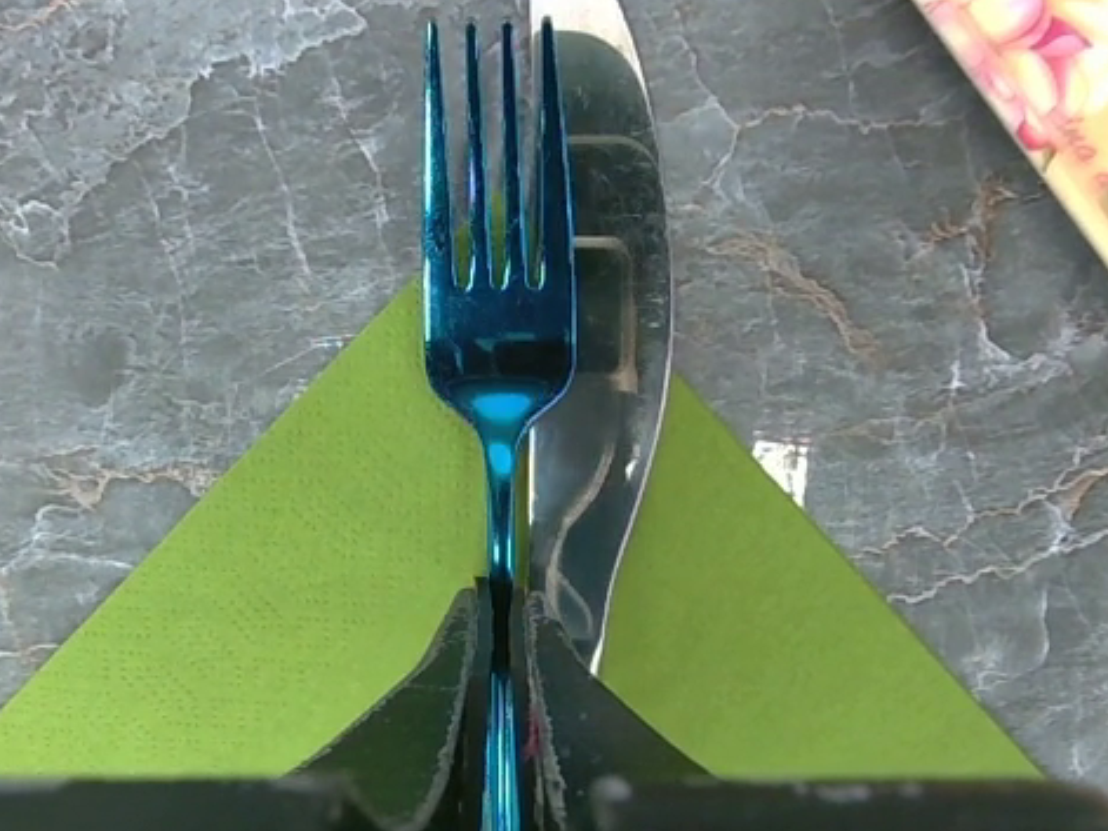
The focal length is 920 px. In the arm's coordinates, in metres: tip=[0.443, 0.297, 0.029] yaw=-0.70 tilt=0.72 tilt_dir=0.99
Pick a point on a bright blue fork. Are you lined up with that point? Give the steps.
Bright blue fork: at (502, 318)
Spot straight below the gripper: (511, 594)
Gap right in the picture ≈ 0.000 m
Gap up in the picture ≈ 0.046 m
Picture right, in the arm's axes = (cos(yaw), sin(yaw)) = (cos(-0.70), sin(-0.70)) = (0.765, -0.644)
Picture up, in the arm's axes = (-sin(yaw), cos(yaw)) = (0.644, 0.765)
Move = gap right × picture right + gap up × picture up = 0.000 × (0.765, -0.644) + 0.046 × (0.644, 0.765) = (0.030, 0.035) m
New position = tip + move = (0.443, 0.297) + (0.030, 0.035) = (0.473, 0.332) m
Distance to move = √(0.030² + 0.035²) = 0.046 m
Lined up (within 0.02 m)? 0.046 ≥ 0.02, so no
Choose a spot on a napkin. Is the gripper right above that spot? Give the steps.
Napkin: at (292, 599)
Spot straight below the gripper: (511, 594)
Gap right in the picture ≈ -0.039 m
Gap up in the picture ≈ -0.002 m
Picture right, in the arm's axes = (cos(yaw), sin(yaw)) = (cos(-0.70), sin(-0.70)) = (0.765, -0.644)
Picture up, in the arm's axes = (-sin(yaw), cos(yaw)) = (0.644, 0.765)
Move = gap right × picture right + gap up × picture up = -0.039 × (0.765, -0.644) + (-0.002) × (0.644, 0.765) = (-0.031, 0.024) m
New position = tip + move = (0.443, 0.297) + (-0.031, 0.024) = (0.412, 0.321) m
Distance to move = √((-0.031)² + 0.024²) = 0.039 m
Lined up (within 0.02 m)? 0.039 ≥ 0.02, so no
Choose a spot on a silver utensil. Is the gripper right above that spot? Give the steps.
Silver utensil: at (596, 441)
Spot straight below the gripper: (511, 594)
Gap right in the picture ≈ 0.014 m
Gap up in the picture ≈ 0.026 m
Picture right, in the arm's axes = (cos(yaw), sin(yaw)) = (cos(-0.70), sin(-0.70)) = (0.765, -0.644)
Picture up, in the arm's axes = (-sin(yaw), cos(yaw)) = (0.644, 0.765)
Move = gap right × picture right + gap up × picture up = 0.014 × (0.765, -0.644) + 0.026 × (0.644, 0.765) = (0.027, 0.011) m
New position = tip + move = (0.443, 0.297) + (0.027, 0.011) = (0.470, 0.308) m
Distance to move = √(0.027² + 0.011²) = 0.029 m
Lined up (within 0.02 m)? 0.029 ≥ 0.02, so no
